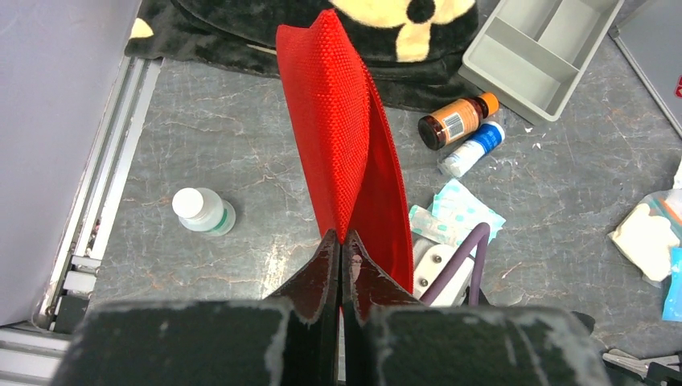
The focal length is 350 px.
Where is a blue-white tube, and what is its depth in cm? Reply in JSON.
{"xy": [486, 138], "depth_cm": 42.8}
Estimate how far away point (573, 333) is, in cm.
3.1
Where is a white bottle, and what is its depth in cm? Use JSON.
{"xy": [204, 212], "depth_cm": 33.5}
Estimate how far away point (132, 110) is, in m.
0.448
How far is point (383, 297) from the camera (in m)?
0.079
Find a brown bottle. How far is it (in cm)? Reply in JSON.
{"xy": [453, 121], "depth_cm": 41.6}
